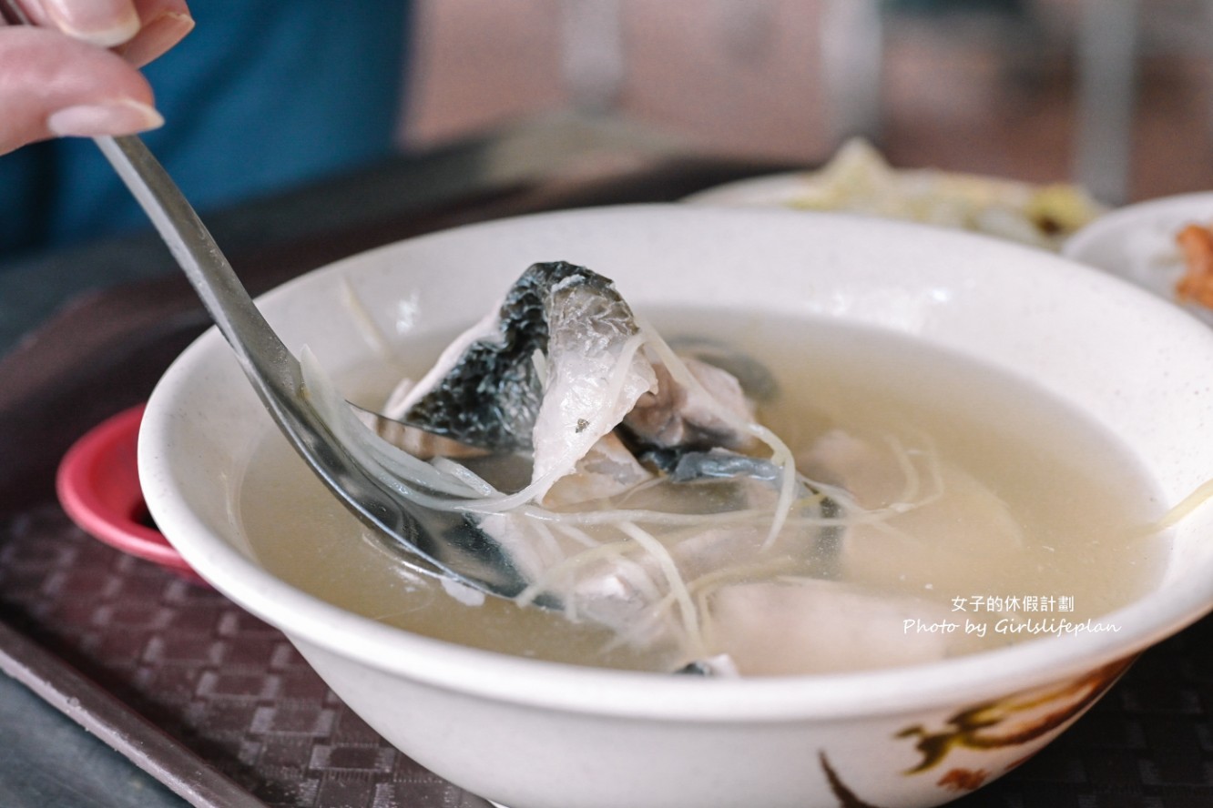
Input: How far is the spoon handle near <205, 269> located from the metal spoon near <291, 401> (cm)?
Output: 2.6 centimetres
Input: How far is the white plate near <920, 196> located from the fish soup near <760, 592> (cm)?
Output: 23.1 centimetres
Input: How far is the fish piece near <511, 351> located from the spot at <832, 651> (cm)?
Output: 8.7 centimetres
